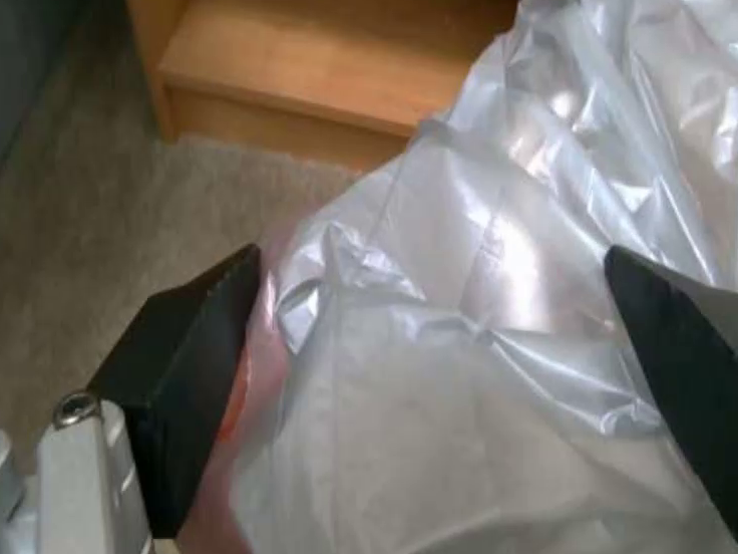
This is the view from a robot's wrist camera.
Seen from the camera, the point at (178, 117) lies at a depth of 49 cm.
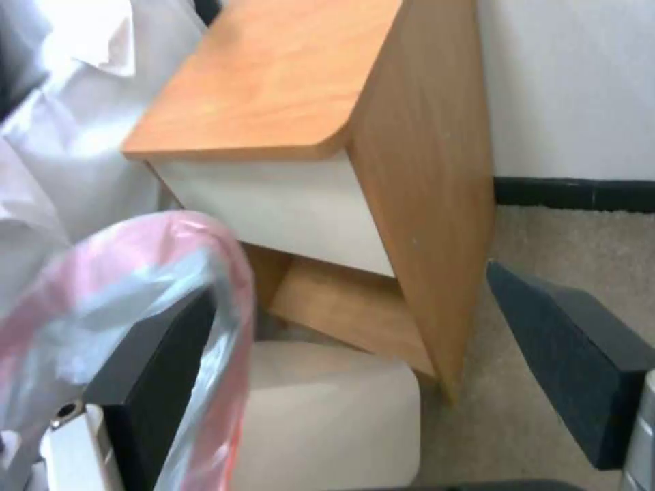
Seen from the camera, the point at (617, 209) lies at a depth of 55 cm.
